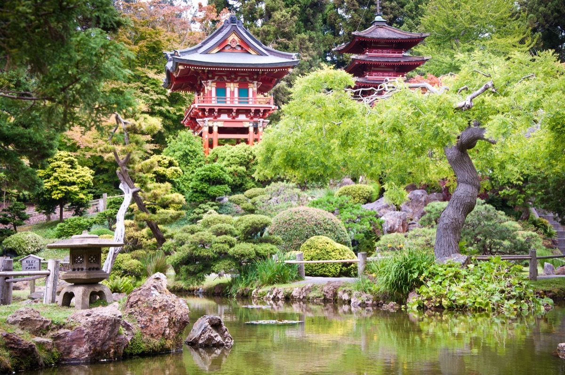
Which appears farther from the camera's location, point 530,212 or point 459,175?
point 530,212

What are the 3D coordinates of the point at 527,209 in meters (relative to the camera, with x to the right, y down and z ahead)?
(8.85, 0.80, 20.31)

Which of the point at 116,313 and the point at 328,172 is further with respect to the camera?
the point at 328,172

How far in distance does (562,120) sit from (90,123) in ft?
21.9

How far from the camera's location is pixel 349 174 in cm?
1634

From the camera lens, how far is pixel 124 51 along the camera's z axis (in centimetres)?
470

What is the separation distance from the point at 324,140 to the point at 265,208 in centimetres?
752

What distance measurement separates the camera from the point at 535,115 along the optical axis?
924 centimetres

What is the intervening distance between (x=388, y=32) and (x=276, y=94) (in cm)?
744

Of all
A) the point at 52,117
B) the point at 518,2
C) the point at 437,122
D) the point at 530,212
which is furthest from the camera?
the point at 518,2

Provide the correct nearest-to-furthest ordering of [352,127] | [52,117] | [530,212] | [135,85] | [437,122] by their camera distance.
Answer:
1. [52,117]
2. [437,122]
3. [352,127]
4. [530,212]
5. [135,85]

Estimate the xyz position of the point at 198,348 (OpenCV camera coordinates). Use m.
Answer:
(-1.05, 2.02, 7.02)

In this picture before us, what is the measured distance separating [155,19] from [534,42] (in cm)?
2136

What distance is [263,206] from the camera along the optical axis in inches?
768

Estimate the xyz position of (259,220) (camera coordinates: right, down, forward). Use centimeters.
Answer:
(-57, 81, 1365)

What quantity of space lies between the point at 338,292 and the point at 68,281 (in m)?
5.90

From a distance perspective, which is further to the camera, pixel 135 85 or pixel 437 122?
pixel 135 85

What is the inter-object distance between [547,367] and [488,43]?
83.2 feet

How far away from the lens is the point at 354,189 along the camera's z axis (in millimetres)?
20406

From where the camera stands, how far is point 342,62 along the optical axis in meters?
39.2

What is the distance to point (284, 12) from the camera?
112ft

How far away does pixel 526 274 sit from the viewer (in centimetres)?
1280

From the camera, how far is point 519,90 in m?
9.71
